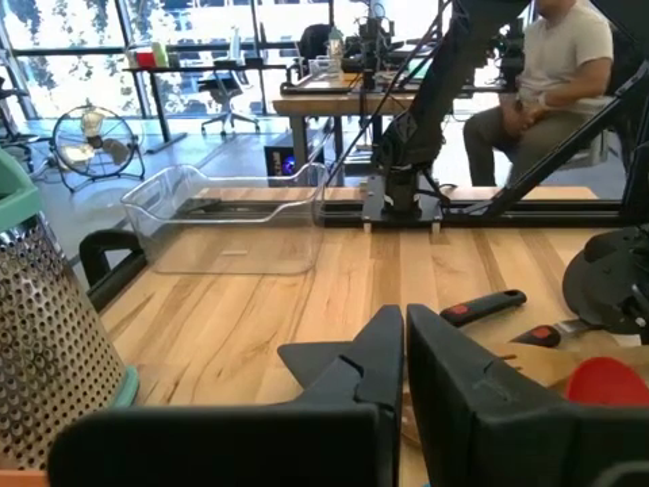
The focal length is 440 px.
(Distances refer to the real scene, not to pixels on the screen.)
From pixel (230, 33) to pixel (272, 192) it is 3636 mm.
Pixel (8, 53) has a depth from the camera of 4156 mm.
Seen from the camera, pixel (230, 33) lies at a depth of 3891 mm.
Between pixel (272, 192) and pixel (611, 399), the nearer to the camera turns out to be pixel (611, 399).
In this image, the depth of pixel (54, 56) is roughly 4193 mm.
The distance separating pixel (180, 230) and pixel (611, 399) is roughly 508 mm.
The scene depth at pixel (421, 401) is 85 mm.
